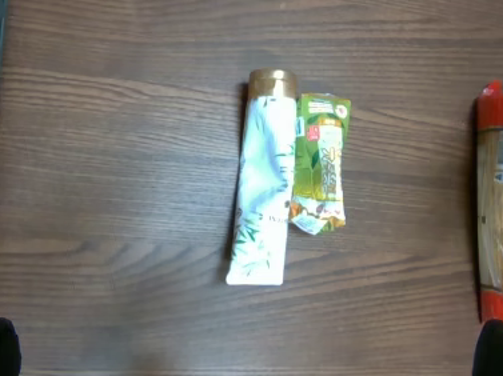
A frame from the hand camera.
In order to align with the green packet located at (322, 108), should the arm translate left or right? Use a full sentence.
=> In the photo, the green packet located at (322, 108) is found to the right of the gripper.
How far ahead of the fingertips, in the direction they point, is the green packet located at (322, 108)? Round it. Use a full sentence.
=> The green packet located at (322, 108) lies ahead of the gripper tips, along the gripper axis, by 35 cm.
